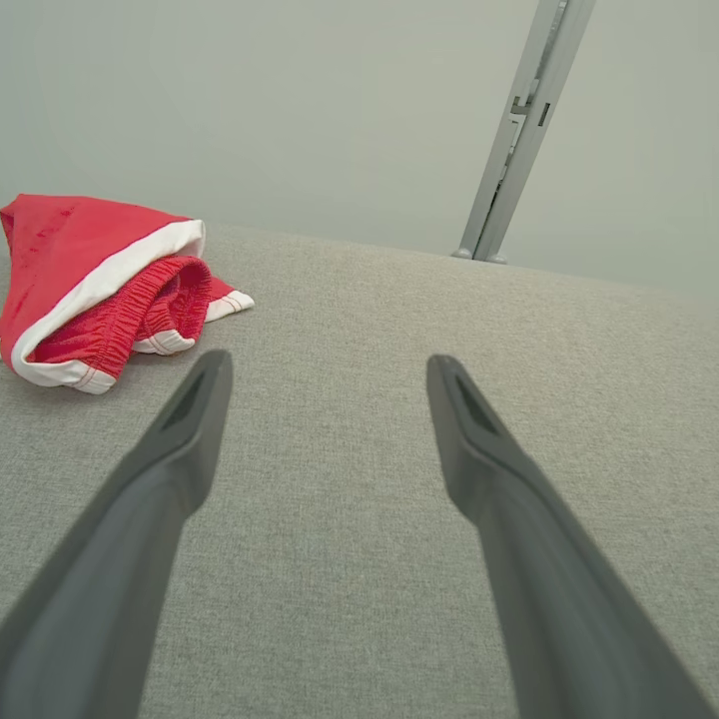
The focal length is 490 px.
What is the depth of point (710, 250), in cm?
86.1
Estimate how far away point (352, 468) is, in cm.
26.9
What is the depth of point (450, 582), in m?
0.231
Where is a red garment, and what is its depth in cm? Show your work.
Location: (117, 293)
Edge pixels: (10, 287), (239, 310)
Apparent size = √((239 − 10)² + (310 − 287)²) = 230 px
Real size ≈ 15.1 cm
Depth = focal length × real size ÷ apparent size = 490 × 15.1 ÷ 230 = 32.2 cm
